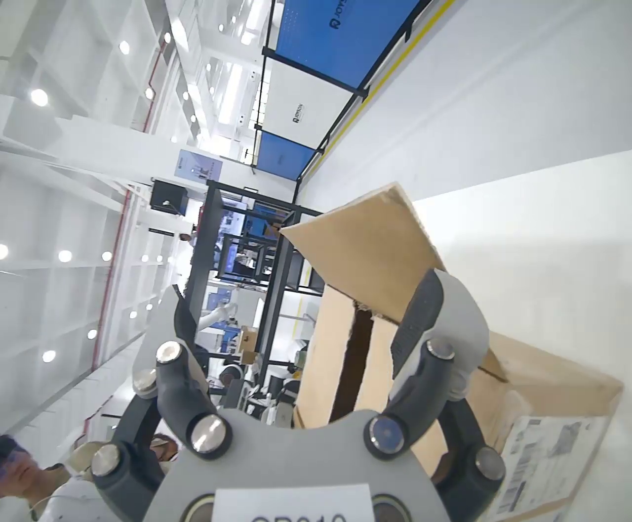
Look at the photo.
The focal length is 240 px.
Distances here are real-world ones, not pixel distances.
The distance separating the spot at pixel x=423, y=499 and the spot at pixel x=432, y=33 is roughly 257cm.
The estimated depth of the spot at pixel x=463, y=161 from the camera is 116cm.
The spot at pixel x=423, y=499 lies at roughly 5cm from the camera.
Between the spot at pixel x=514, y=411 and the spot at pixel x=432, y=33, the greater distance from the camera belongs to the spot at pixel x=432, y=33.
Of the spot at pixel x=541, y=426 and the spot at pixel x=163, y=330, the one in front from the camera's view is the spot at pixel x=163, y=330.
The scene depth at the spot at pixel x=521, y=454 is 13cm.
